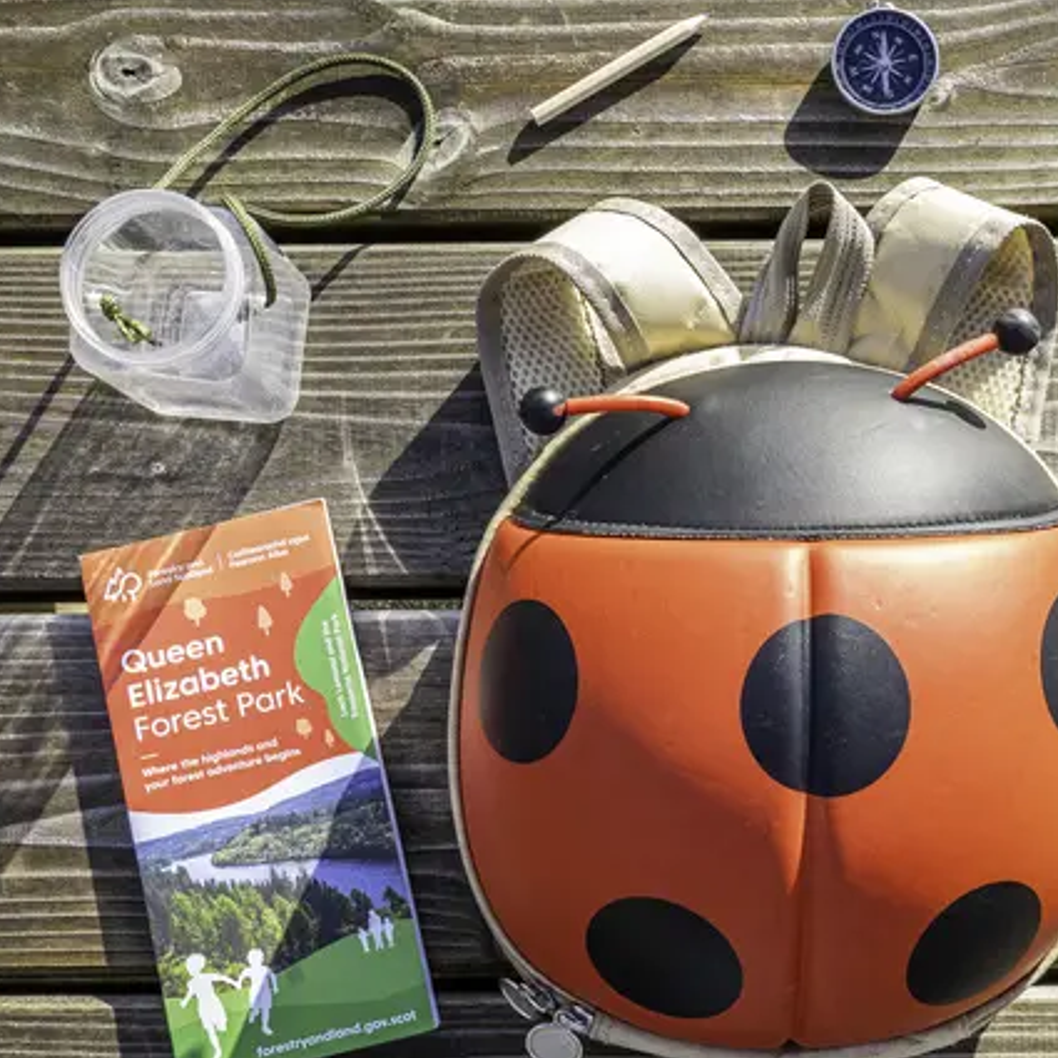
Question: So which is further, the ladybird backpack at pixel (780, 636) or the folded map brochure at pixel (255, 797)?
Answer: the folded map brochure

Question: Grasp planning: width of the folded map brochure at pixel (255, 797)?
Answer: 10.1 cm

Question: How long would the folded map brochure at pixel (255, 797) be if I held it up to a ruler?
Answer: 22.0 cm

